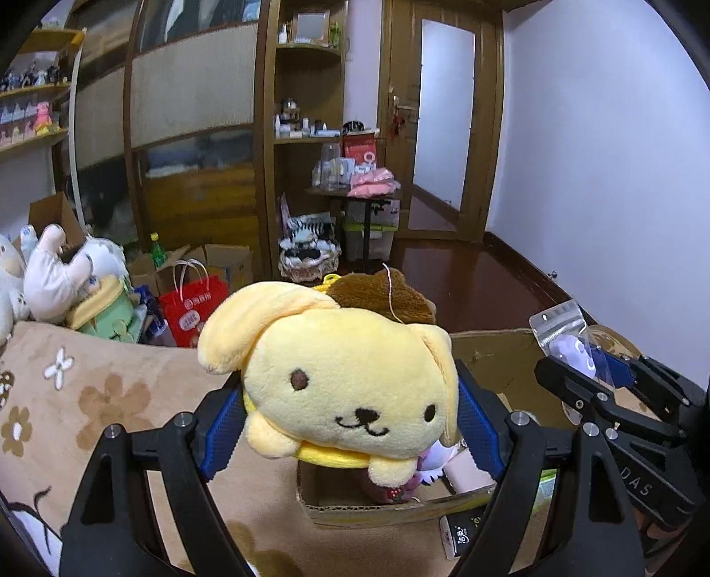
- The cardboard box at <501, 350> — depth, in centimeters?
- Approx. 25 centimeters.
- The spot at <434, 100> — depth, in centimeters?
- Approx. 144 centimeters.
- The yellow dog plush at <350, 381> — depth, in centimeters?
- Approx. 8 centimeters.
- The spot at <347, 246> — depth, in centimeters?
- Approx. 147 centimeters.
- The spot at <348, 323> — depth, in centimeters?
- Approx. 9 centimeters.
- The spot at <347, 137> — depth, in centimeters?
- Approx. 136 centimeters.
